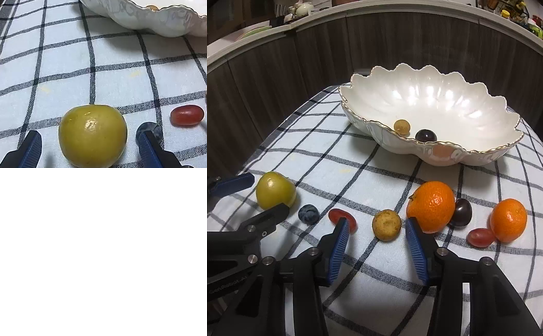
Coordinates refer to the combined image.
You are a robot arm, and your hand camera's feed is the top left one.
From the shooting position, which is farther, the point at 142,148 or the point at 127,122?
the point at 127,122

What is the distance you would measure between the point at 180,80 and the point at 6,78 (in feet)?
0.611

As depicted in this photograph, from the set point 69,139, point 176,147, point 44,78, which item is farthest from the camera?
point 44,78

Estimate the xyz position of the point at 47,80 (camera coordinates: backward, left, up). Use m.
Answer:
(-0.186, 0.057, 0.003)

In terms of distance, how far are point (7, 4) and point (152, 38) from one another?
0.895ft

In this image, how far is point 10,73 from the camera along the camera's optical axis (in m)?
0.195

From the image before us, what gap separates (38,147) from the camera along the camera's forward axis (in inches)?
4.11

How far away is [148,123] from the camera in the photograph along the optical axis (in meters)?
0.142

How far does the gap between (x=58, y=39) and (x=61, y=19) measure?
1.83 inches

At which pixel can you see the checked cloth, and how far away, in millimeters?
(107,67), 196 millimeters

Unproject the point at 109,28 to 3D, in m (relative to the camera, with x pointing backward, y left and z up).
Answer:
(-0.239, -0.008, 0.072)

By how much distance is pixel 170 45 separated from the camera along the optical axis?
0.216 metres

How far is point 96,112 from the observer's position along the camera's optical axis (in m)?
0.115

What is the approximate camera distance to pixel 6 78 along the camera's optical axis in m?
0.191

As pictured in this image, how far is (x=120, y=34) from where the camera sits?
230mm

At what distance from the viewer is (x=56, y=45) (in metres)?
0.221

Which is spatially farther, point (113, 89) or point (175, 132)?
point (113, 89)

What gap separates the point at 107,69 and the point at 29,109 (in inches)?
3.44

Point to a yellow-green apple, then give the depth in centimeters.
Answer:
(92,137), 10.7 centimeters
